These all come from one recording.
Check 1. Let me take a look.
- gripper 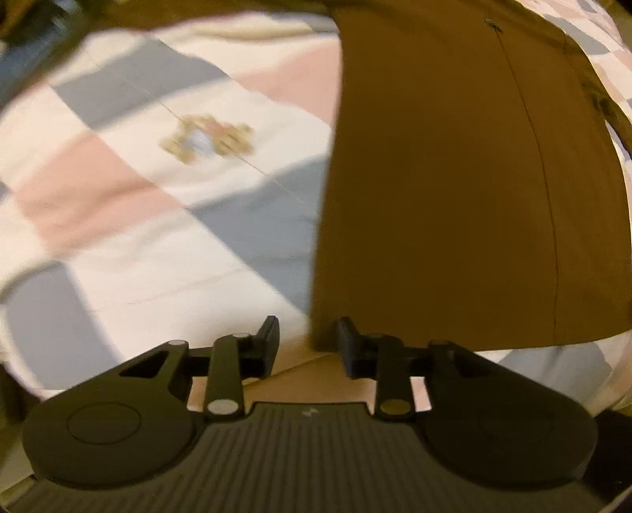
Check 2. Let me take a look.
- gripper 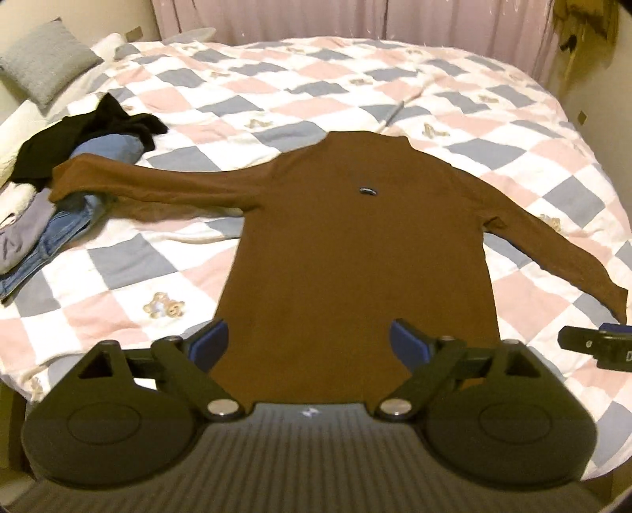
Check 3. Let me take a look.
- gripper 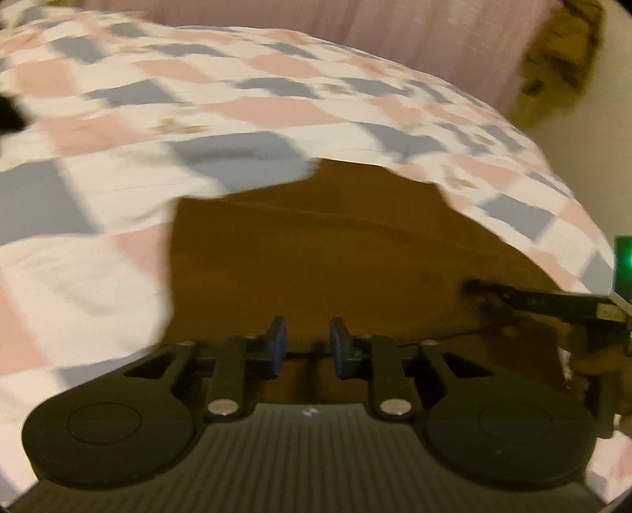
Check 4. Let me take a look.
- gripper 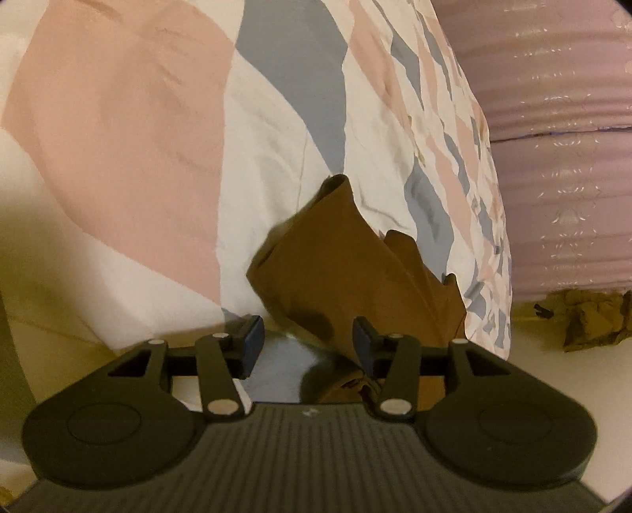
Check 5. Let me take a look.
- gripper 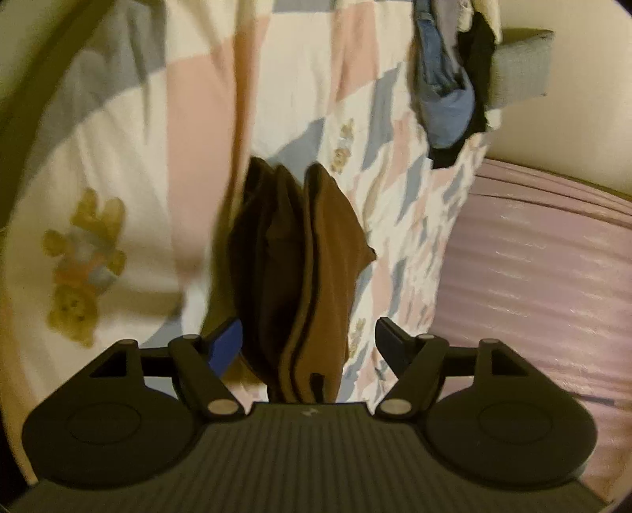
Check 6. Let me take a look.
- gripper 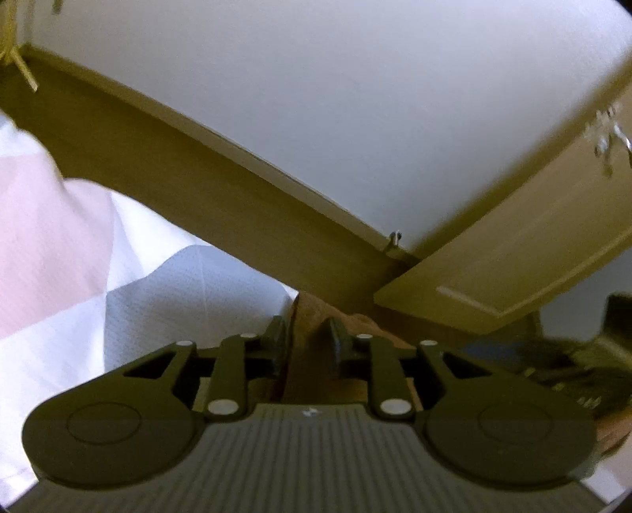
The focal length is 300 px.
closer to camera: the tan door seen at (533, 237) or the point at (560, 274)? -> tan door seen at (533, 237)
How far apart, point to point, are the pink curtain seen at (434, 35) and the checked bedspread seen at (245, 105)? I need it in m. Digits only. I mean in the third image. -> 1.389
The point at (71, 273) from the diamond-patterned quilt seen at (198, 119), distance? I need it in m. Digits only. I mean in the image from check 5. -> 0.112
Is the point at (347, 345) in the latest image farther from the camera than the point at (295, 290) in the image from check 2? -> No
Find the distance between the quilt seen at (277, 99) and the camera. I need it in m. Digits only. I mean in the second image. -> 0.747
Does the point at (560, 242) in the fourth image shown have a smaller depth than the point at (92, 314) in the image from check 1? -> No
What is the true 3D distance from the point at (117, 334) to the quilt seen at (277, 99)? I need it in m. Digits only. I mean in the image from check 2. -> 0.708
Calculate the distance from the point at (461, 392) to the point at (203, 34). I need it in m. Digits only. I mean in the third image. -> 0.933
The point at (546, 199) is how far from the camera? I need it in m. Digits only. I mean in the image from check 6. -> 0.586
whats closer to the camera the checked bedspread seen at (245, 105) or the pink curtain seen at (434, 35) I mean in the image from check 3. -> checked bedspread
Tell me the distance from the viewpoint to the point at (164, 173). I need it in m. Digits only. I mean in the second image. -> 0.517
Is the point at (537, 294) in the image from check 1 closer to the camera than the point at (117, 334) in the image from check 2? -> Yes
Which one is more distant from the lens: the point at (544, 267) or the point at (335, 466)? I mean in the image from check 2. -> point at (544, 267)
